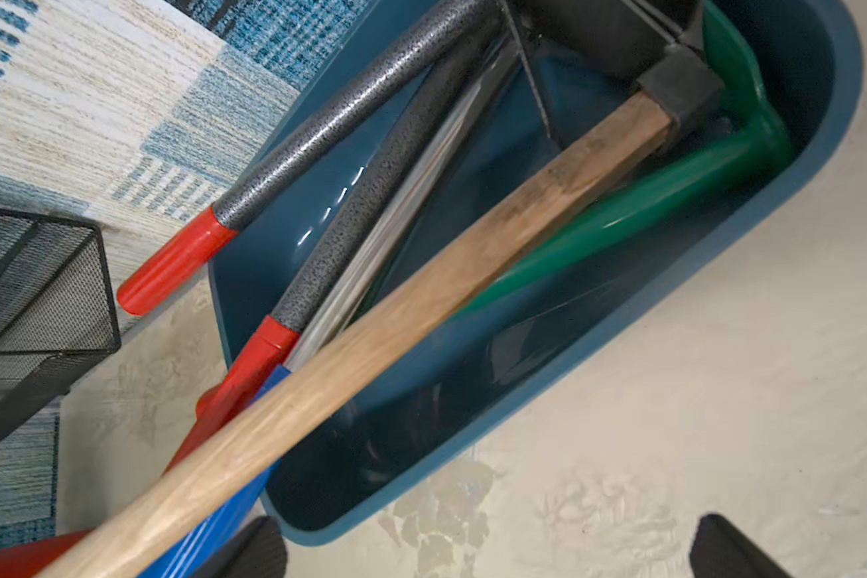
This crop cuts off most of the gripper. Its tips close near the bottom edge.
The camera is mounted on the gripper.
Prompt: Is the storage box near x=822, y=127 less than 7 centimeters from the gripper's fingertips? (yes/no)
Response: No.

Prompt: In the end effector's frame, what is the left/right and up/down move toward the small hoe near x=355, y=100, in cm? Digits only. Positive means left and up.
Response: 8.3, 6.4

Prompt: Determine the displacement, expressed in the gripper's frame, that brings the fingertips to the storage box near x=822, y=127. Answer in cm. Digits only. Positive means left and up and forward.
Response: -11.2, 6.7, 9.7

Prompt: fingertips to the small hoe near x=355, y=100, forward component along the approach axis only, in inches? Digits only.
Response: 9.2

